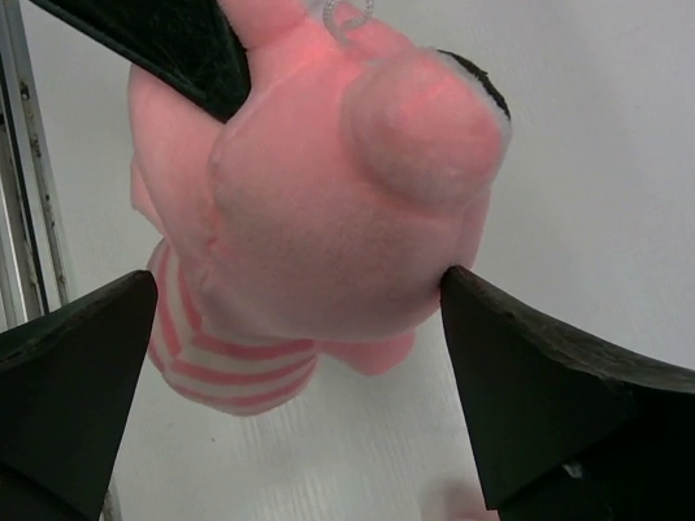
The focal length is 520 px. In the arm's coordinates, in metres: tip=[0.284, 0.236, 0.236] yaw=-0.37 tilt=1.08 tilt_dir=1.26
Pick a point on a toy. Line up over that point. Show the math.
Toy: pixel (313, 216)
Going straight down, the gripper lands at: (296, 279)
Offset right in the picture ≈ 0.008 m
Offset up in the picture ≈ 0.014 m
Picture right, in the arm's axes = (cos(yaw), sin(yaw)) = (cos(-0.37), sin(-0.37)) = (0.932, -0.362)
Picture up, in the arm's axes = (-sin(yaw), cos(yaw)) = (0.362, 0.932)
Move = offset right * picture right + offset up * picture up = 0.008 * (0.932, -0.362) + 0.014 * (0.362, 0.932) = (0.013, 0.010) m
Goal = tip + move = (0.284, 0.236) + (0.013, 0.010) = (0.297, 0.246) m
Length of the move = sqrt(0.013^2 + 0.010^2) = 0.016 m
Lined up before the move (within 0.02 m)? 0.016 < 0.02, so yes
